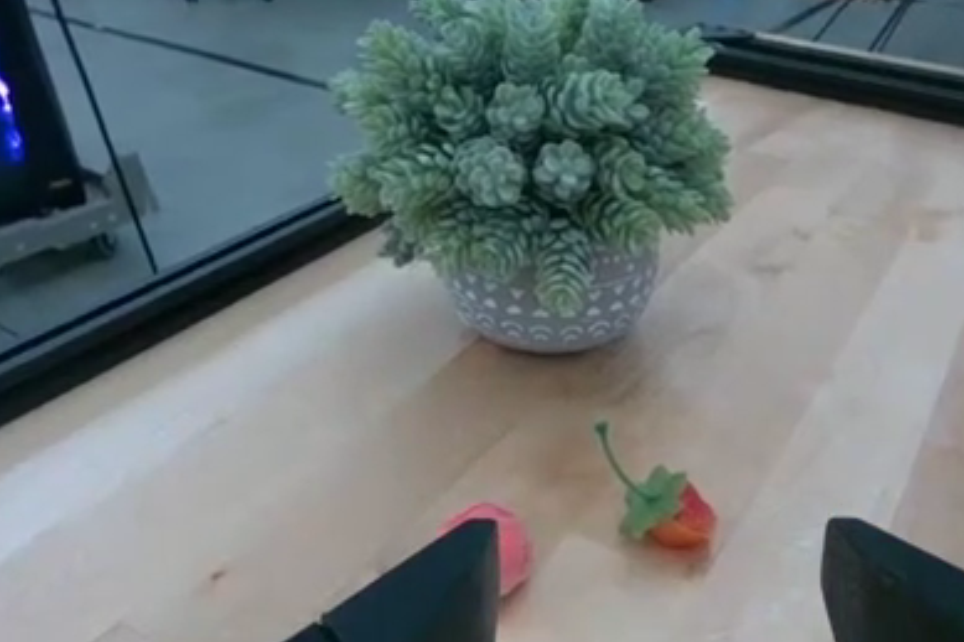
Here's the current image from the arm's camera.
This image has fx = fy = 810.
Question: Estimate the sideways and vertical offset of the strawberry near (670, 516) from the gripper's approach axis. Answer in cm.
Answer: Right 1.3 centimetres, down 6.0 centimetres.

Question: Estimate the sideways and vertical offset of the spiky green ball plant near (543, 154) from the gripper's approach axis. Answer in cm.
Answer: Left 2.8 centimetres, up 4.8 centimetres.

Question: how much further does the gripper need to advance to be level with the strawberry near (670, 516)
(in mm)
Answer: 133 millimetres.

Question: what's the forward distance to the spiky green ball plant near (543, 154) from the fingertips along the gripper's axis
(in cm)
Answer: 18.2 centimetres.

